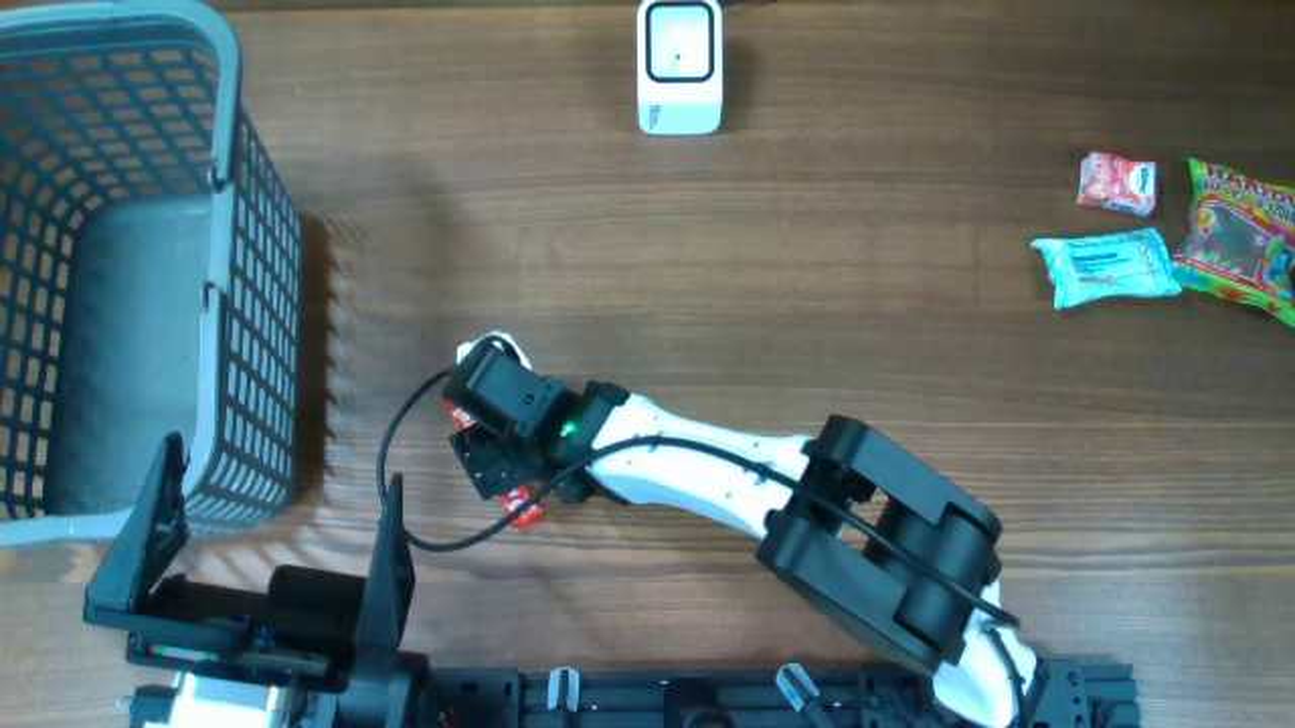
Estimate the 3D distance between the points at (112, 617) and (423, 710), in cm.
32.8
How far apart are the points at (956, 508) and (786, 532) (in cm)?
9.6
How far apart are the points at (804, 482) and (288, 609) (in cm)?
27.6
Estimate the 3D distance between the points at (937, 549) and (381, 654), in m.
0.440
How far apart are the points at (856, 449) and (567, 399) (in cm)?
27.6
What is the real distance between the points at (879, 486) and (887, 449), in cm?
2.0
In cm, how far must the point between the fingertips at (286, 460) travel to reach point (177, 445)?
4.8
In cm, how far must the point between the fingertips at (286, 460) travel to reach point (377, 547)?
6.0
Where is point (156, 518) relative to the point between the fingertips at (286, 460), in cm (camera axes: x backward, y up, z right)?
2.0, -2.5, -5.1
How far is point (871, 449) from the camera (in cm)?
48.3
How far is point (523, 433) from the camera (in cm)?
68.3
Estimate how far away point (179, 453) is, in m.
0.434
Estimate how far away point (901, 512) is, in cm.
50.9
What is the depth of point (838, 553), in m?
0.470
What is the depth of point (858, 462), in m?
0.481
